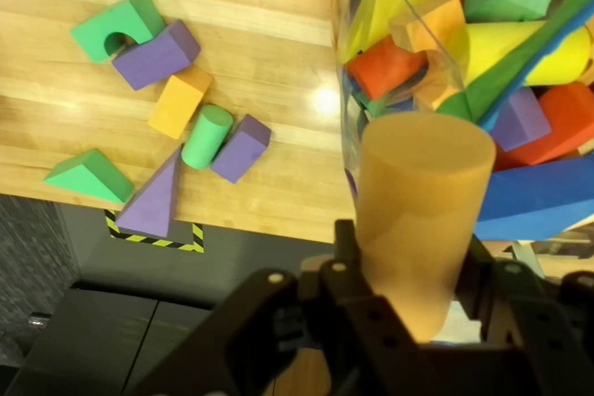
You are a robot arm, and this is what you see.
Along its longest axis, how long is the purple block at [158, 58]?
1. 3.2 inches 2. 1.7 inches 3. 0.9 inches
1.
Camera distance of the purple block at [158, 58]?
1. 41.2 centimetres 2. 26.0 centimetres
1.
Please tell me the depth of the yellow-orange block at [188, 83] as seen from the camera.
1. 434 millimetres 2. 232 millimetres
1.
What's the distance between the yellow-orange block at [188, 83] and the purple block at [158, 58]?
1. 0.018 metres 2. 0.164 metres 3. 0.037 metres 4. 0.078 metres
3.
